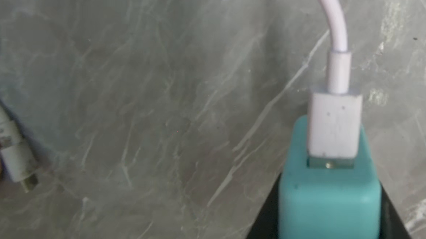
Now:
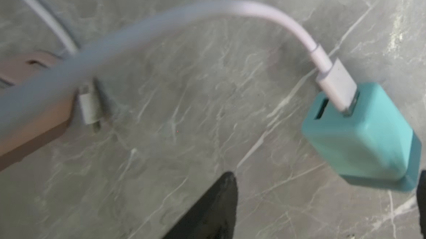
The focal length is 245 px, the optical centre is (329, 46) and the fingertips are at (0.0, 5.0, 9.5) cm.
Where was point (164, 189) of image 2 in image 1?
[129, 235]
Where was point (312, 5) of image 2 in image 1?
[268, 17]
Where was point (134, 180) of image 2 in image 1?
[93, 229]
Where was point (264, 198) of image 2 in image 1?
[243, 236]
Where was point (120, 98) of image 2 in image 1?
[56, 145]
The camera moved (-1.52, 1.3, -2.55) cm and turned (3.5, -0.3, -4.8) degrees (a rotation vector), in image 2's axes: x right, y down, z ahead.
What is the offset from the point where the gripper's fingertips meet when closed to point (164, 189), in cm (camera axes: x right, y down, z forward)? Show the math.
Same point in image 1: (129, 235)
Lens distortion: small
With the camera's turn undone = (129, 235) rotated by (-3.5, 0.3, 4.8) degrees = (105, 241)
Parallax in x = 105 − 164 = -59 px
Pixels from centre = 105 − 329 = -224 px
Depth = (focal length × move right − pixels from centre × move ahead) / parallax = (245 × (-1.52) − (-224) × (-2.55)) / (-59) = (-372.4 − 571.2) / (-59) = -943.6 / (-59) = 16.0 cm
Right of the camera ≈ -10.7 cm
Down from the camera ≈ 8.8 cm
From the fingertips = (right, down, depth) − fingertips = (-10.7, 8.8, 16.0) − (0.0, 5.0, 9.5) = (-10.7, 3.8, 6.5) cm
Would the fingertips close on that exact spot? no
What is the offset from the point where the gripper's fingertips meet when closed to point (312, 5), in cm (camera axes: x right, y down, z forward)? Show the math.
Same point in image 1: (268, 17)
Lens distortion: small
With the camera's turn undone = (268, 17) rotated by (-3.5, 0.3, 4.8) degrees = (272, 27)
Parallax in x = 272 − 312 = -40 px
Pixels from centre = 272 − 329 = -57 px
Depth = (focal length × move right − pixels from centre × move ahead) / parallax = (245 × (-1.52) − (-57) × (-2.55)) / (-40) = (-372.4 − 145.35) / (-40) = -517.75 / (-40) = 12.9 cm
Right of the camera ≈ -0.9 cm
Down from the camera ≈ -2.0 cm
From the fingertips = (right, down, depth) − fingertips = (-0.9, -2.0, 12.9) − (0.0, 5.0, 9.5) = (-0.9, -7.0, 3.4) cm
Would the fingertips close on that exact spot? no
